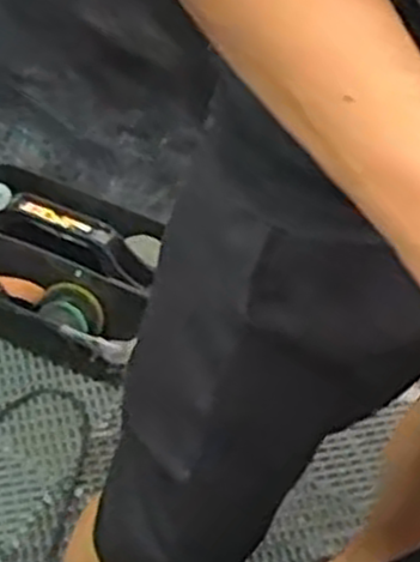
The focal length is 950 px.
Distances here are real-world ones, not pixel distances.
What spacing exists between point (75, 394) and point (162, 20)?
53.5cm

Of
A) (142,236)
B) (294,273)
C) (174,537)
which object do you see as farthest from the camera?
(142,236)

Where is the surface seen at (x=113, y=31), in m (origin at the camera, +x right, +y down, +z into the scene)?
(-0.115, -0.295, 1.109)

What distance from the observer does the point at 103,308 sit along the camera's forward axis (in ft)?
4.51

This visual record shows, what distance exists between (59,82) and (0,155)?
0.28 meters

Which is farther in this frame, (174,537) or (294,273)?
(174,537)

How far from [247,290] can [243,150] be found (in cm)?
7.6

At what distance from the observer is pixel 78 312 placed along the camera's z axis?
1368 millimetres

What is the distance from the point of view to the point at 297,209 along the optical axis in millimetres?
495

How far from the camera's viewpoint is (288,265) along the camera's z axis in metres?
0.50

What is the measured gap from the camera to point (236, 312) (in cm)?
52.0

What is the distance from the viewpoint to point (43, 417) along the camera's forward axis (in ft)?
4.33

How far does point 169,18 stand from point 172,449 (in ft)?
2.40

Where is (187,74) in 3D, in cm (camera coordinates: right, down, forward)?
(-3.0, -26.5, 121.4)

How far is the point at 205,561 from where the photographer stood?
660 millimetres

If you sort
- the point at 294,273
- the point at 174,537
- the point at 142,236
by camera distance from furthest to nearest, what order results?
the point at 142,236
the point at 174,537
the point at 294,273

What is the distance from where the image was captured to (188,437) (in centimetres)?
55.5

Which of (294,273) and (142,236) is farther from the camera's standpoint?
(142,236)

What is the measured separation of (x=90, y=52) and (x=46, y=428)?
20.65 inches

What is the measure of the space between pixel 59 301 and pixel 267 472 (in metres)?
0.77

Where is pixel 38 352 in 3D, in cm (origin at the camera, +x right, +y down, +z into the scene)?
(-25.3, 10.6, 138.2)

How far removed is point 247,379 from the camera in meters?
0.54
